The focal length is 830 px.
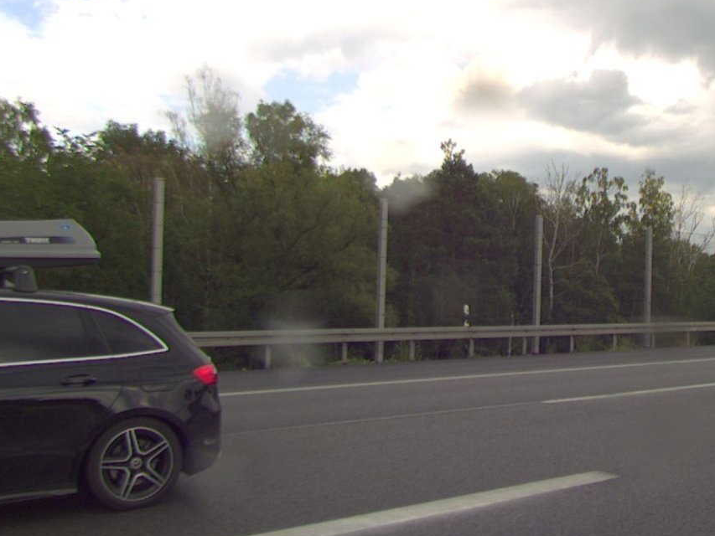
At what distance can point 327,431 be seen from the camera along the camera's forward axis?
29.9 feet

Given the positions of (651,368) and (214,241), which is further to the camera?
(214,241)

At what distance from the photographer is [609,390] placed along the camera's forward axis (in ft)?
41.1

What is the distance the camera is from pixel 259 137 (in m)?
46.3

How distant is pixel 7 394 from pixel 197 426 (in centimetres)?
127

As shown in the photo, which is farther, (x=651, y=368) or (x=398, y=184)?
(x=398, y=184)

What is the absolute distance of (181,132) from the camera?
5528cm

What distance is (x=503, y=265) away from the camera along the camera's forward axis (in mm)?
57871

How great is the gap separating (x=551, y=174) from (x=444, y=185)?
16254 millimetres

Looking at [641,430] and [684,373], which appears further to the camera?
[684,373]

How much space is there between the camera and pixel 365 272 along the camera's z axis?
4852 centimetres

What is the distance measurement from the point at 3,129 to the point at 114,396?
6129 centimetres

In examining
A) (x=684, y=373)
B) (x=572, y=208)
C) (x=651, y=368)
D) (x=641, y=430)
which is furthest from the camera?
(x=572, y=208)

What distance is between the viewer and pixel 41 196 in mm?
42146

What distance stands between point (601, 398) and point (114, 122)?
72050 millimetres

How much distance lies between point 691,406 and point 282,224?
107ft

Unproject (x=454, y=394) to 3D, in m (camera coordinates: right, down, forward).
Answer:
(1.46, 1.81, 12.21)

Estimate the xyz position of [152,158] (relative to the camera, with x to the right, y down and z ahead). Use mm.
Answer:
(-15289, -8005, 67592)

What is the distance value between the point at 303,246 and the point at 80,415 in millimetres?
36931

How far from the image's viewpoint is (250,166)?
41.8 m

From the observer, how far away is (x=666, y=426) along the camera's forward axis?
8.92 m

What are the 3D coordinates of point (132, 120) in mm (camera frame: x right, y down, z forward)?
(-18857, -12184, 76191)

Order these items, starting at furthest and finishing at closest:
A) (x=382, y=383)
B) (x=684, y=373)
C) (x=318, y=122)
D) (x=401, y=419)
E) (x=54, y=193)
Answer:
1. (x=318, y=122)
2. (x=54, y=193)
3. (x=684, y=373)
4. (x=382, y=383)
5. (x=401, y=419)
